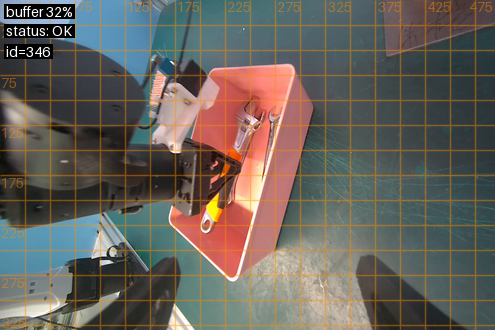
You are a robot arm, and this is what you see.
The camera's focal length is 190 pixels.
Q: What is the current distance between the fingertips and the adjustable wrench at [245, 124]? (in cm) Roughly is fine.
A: The straight-line distance between the gripper tips and the adjustable wrench at [245, 124] is 26 centimeters.
